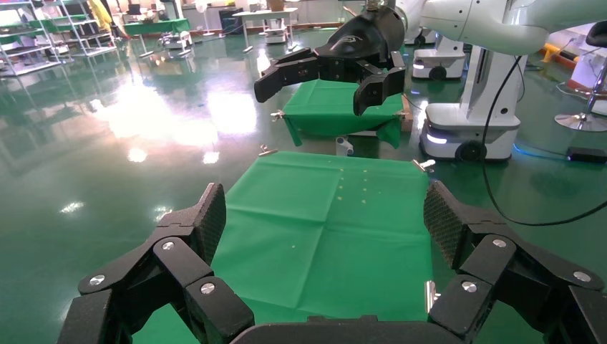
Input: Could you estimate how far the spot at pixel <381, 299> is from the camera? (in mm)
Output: Roughly 651 millimeters from the viewpoint.
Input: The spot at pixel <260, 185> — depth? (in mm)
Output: Close to 1001 millimeters.
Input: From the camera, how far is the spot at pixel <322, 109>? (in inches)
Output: Depth: 63.7 inches.
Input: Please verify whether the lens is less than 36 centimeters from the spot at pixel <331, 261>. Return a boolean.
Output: False
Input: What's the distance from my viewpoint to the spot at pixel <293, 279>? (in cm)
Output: About 69.4 centimeters.
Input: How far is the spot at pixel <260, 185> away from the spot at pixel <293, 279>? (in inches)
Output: Around 15.1 inches, point to point.
